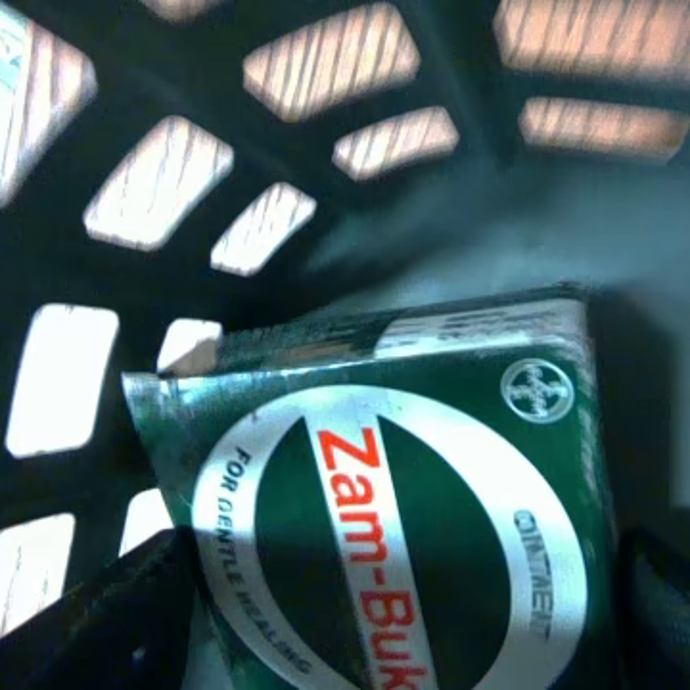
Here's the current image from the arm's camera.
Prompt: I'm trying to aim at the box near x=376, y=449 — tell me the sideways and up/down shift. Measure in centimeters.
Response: Left 0.1 centimeters / up 2.7 centimeters.

